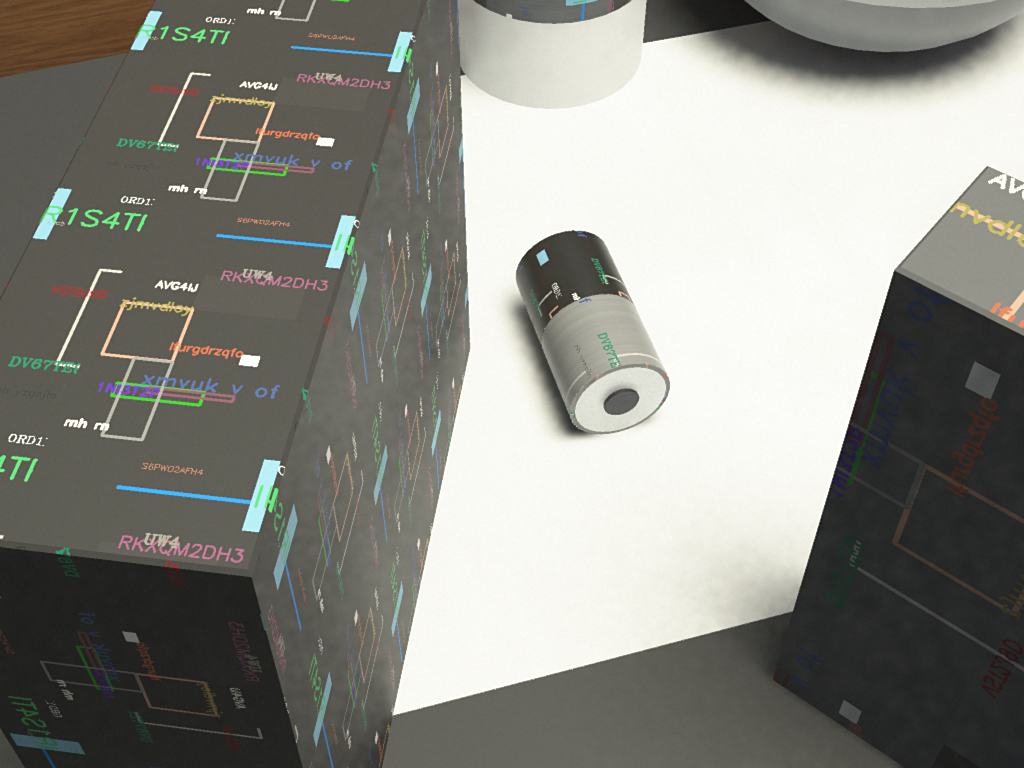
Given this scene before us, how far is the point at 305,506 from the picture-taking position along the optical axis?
0.248 m

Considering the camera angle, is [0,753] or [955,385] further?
[0,753]

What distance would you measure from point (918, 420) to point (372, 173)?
4.79 inches

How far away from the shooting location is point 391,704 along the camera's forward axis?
0.374 meters

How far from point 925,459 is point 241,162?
6.04 inches

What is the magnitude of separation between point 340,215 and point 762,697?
0.195 meters

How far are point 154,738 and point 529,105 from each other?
0.340 metres

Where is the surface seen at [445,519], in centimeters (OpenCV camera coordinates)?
(-2.0, 4.1, 42.1)

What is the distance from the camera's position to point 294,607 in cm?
24.8

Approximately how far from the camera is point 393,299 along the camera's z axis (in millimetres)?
314

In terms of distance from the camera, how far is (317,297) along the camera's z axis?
0.255m

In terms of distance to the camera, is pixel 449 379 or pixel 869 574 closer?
pixel 869 574

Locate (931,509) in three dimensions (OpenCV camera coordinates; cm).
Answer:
(9.0, 2.7, 29.8)

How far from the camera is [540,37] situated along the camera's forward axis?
522 millimetres

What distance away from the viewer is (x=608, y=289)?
439 mm

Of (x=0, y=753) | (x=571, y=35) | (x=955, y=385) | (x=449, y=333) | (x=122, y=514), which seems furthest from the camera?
(x=571, y=35)

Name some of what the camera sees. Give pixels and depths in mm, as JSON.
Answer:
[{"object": "battery", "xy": [591, 333], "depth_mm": 427}]

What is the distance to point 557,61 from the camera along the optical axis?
0.530 meters
